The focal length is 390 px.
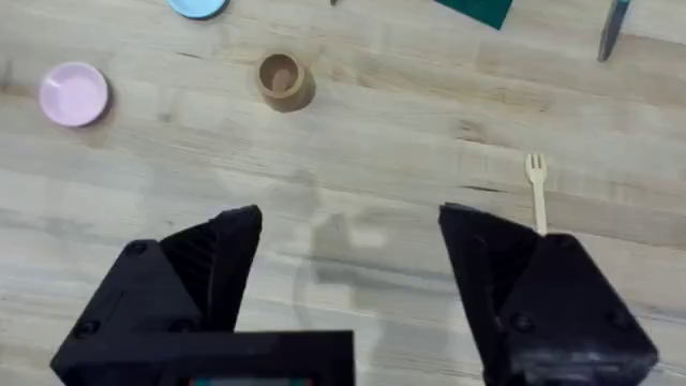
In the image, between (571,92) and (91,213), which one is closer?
(91,213)

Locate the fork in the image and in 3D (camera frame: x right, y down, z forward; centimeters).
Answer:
(536, 193), at (23.7, 0.8, 49.2)

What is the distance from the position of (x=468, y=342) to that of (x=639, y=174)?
1.014 ft

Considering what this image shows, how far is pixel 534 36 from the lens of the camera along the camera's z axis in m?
0.515

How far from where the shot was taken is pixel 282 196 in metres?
0.483

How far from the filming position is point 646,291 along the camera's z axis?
1.614ft

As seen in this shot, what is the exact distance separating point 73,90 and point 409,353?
1.705ft

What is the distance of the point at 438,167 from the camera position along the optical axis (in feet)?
1.620

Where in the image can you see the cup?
(281, 79)

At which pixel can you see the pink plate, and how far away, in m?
(73, 93), 0.478 m

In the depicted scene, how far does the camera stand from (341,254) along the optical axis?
0.479 metres

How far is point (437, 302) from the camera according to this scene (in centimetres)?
47.9

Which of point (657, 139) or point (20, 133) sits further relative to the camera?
point (657, 139)

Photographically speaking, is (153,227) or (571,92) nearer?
(153,227)

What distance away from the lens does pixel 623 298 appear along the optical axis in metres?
0.491

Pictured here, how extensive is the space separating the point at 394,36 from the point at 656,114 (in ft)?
1.173

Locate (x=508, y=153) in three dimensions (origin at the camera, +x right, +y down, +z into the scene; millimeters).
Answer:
(205, -43, 499)

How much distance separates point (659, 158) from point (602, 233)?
4.98 inches

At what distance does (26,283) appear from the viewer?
0.460 meters

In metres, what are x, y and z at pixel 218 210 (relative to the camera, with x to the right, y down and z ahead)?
(-0.157, 0.028, 0.476)
